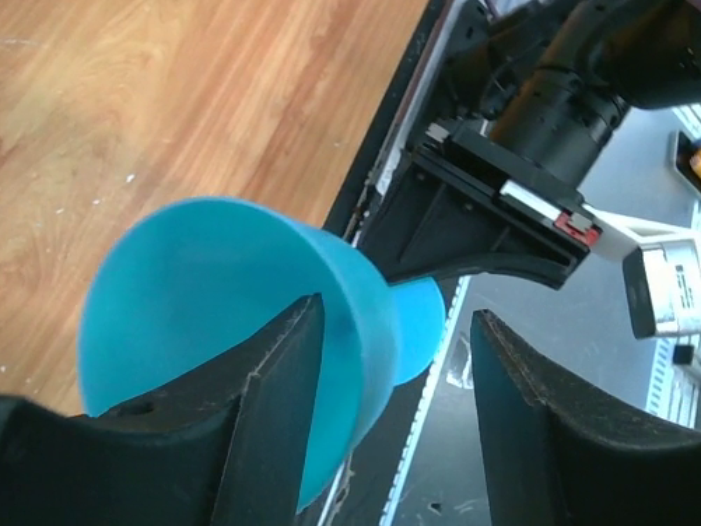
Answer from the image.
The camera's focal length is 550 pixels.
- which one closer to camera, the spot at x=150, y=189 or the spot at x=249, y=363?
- The spot at x=249, y=363.
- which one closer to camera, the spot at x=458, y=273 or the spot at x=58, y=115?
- The spot at x=458, y=273.
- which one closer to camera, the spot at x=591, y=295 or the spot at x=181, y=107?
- The spot at x=181, y=107.
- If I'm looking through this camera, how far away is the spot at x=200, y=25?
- Approximately 40.3 centimeters.
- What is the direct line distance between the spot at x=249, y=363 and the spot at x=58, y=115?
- Approximately 32.0 centimeters.
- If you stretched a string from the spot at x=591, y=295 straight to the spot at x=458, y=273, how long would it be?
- Approximately 41.2 centimeters.
